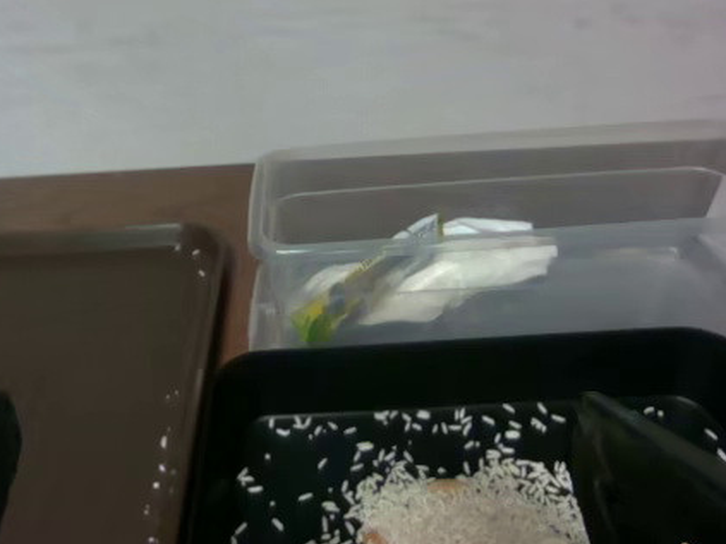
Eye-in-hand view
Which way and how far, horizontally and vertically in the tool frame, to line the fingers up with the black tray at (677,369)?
right: 20.2cm / down: 11.0cm
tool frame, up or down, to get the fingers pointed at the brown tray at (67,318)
down
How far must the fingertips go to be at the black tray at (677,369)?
~28.1cm
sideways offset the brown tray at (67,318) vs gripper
left: 15.6cm
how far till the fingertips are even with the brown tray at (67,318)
~26.2cm
